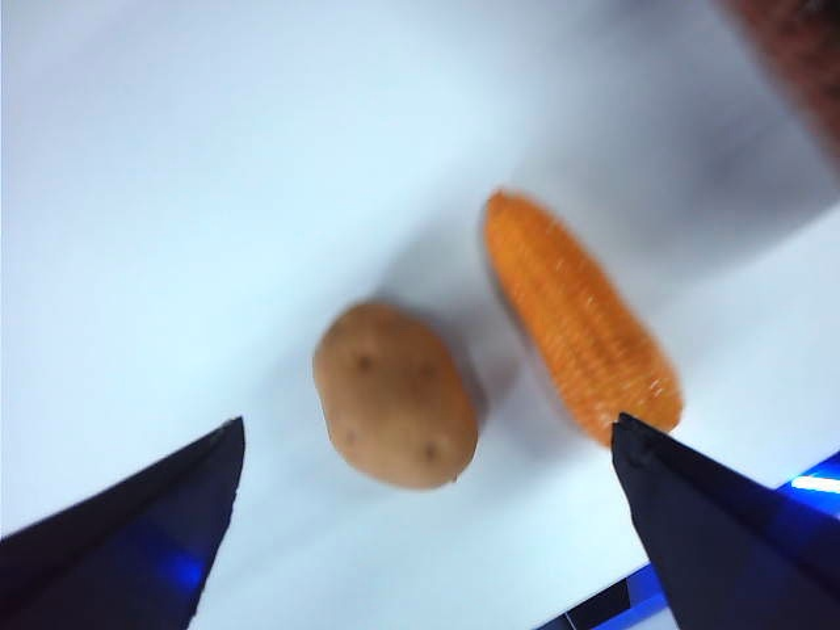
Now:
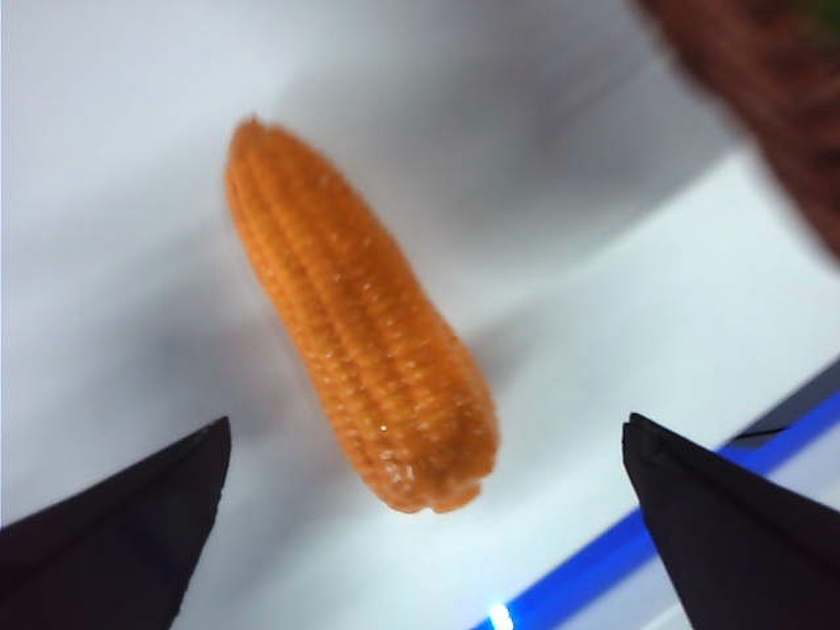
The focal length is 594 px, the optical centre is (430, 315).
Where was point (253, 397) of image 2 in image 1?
[496, 391]
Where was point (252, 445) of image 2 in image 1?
[496, 424]
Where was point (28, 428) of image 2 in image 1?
hidden
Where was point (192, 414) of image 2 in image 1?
hidden
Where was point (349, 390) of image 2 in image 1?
[568, 378]
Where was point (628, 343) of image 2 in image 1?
[791, 353]
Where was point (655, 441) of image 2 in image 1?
on the gripper
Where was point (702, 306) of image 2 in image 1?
out of view
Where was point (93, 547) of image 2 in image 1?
on the gripper
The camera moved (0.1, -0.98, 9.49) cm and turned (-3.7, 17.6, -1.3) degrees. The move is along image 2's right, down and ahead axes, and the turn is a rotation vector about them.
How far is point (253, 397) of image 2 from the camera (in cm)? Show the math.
Match in image 1: (496, 391)
Lens distortion: small
Without the rotation = (496, 391) rotated by (3.7, -17.6, 1.3) degrees = (311, 352)
Shift in x = 311 - 253 = 58 px
Pixels from centre = 311 - 430 = -119 px
Depth = (focal length * move right - pixels from centre * move ahead) / shift = (594 * 0.1 - (-119) * 9.49) / 58 = (59.4 - (-1129.31)) / 58 = 1188.71 / 58 = 20.5 cm
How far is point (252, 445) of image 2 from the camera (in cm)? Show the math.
Match in image 1: (496, 424)
Lens distortion: small
Without the rotation = (496, 424) rotated by (3.7, -17.6, 1.3) degrees = (310, 385)
Shift in y = 385 - 445 = -60 px
Pixels from centre = 385 - 315 = 70 px
Depth = (focal length * move down - pixels from centre * move ahead) / shift = (594 * (-0.98) - 70 * 9.49) / (-60) = (-582.12 - 664.3) / (-60) = -1246.42 / (-60) = 20.8 cm
